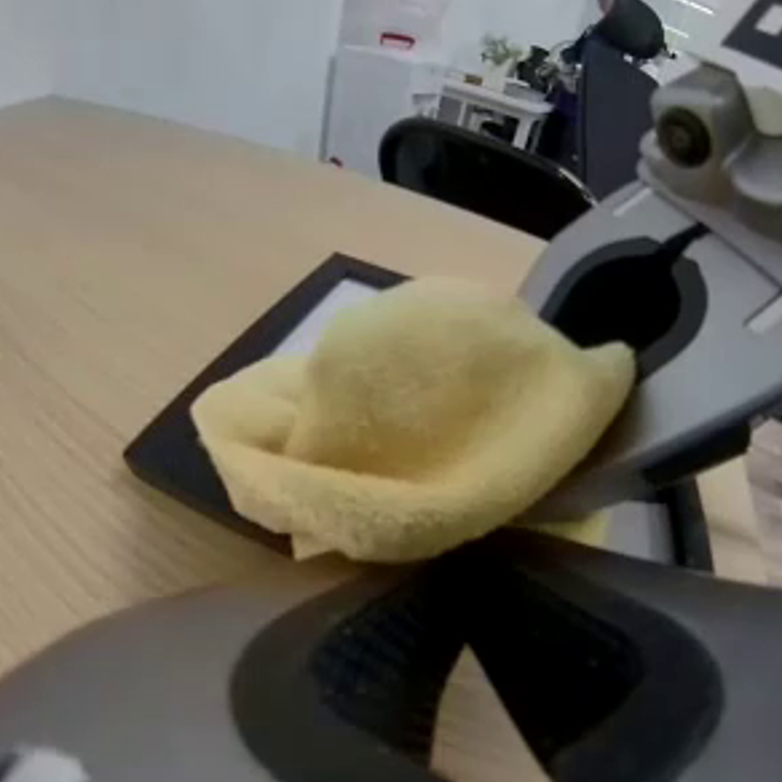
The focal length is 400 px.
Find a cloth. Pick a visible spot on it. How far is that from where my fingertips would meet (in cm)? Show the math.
Where the fingertips would meet: pixel (471, 524), depth ≈ 11.0 cm
Cloth: pixel (403, 416), depth ≈ 8.2 cm
Ahead = object depth − fingertip depth = 8.2 − 11.0 = -2.8 cm
Right of the fingertips ≈ -1.6 cm
Down from the fingertips ≈ -3.7 cm
Distance = √(ahead² + right² + down²) = √((-2.8)² + (-1.6)² + (-3.7)²) = 4.9 cm
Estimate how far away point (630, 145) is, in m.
1.036
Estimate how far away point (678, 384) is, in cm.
8.8
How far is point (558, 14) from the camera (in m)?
3.199
